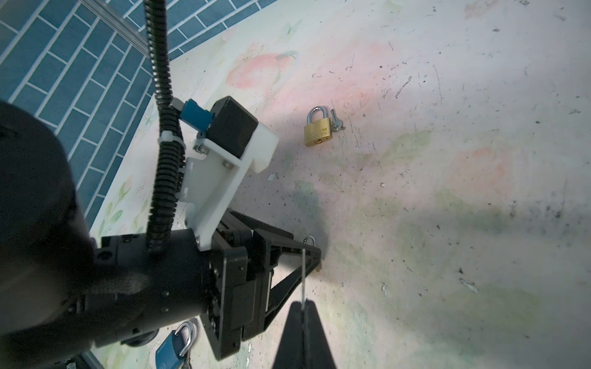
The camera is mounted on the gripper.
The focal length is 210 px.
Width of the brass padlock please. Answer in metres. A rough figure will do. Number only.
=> 0.03
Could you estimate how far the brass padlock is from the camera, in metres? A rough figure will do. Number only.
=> 0.26
